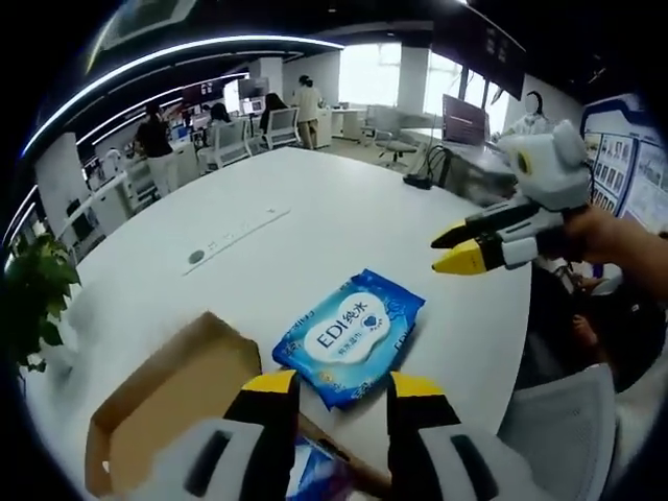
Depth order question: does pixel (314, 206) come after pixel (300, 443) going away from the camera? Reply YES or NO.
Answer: YES
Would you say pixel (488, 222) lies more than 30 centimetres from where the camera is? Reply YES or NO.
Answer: NO
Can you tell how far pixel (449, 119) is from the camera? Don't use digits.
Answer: sixty-eight centimetres
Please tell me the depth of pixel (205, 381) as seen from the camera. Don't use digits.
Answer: twenty centimetres
